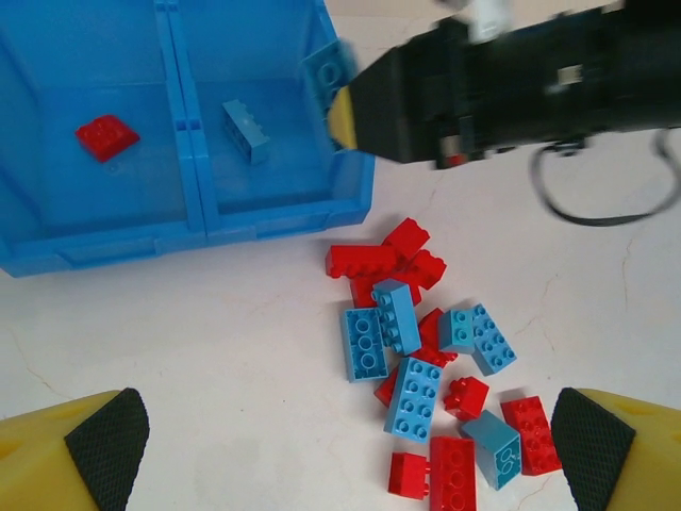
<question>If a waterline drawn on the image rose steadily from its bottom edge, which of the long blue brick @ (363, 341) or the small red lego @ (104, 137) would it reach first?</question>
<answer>The long blue brick</answer>
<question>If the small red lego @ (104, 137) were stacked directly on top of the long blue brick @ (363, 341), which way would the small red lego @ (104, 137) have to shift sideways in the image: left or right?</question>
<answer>Right</answer>
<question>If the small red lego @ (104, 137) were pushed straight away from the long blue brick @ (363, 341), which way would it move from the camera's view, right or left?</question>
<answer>Left</answer>
